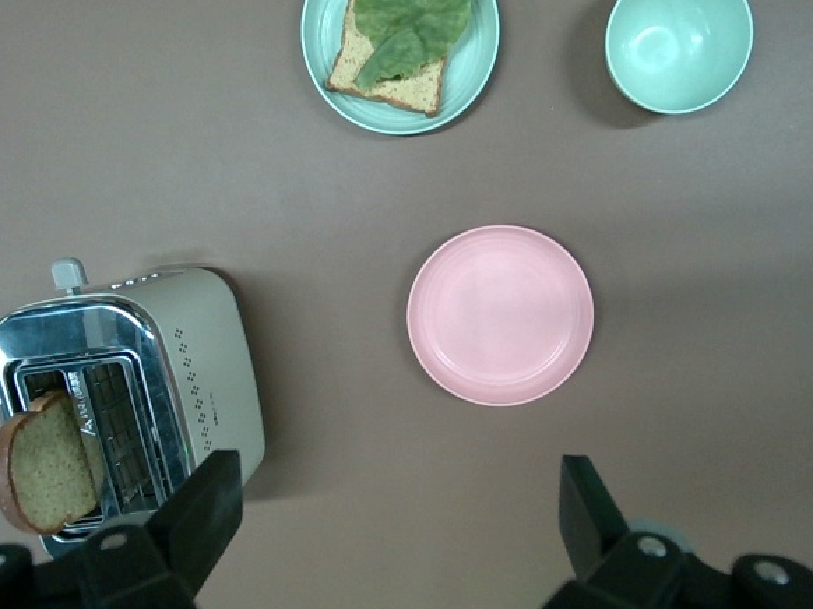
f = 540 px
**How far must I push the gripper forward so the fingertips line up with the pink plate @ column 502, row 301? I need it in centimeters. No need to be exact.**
Roughly 44 centimeters.

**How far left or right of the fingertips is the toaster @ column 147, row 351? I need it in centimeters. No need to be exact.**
Approximately 23 centimeters left.

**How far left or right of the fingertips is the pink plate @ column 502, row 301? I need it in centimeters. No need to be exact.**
Best guess: 8 centimeters right.

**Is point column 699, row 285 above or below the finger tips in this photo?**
Point column 699, row 285 appears above the finger tips in the photo.

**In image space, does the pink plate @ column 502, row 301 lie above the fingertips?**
Yes.

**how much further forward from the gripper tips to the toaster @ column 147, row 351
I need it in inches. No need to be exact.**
The toaster @ column 147, row 351: 11 inches.

